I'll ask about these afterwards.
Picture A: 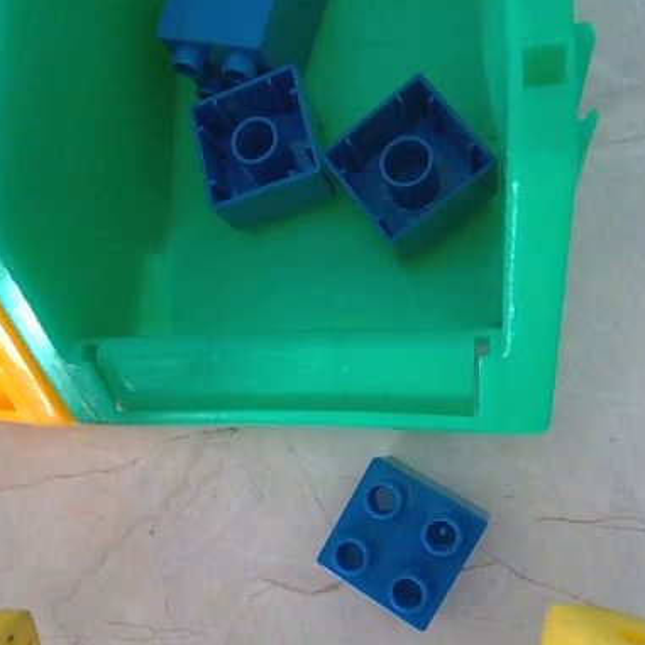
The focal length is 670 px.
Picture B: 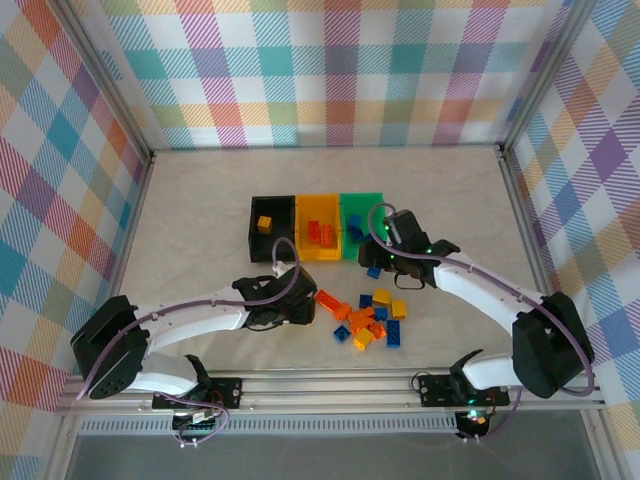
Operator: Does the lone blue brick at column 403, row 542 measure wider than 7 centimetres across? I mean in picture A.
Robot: No
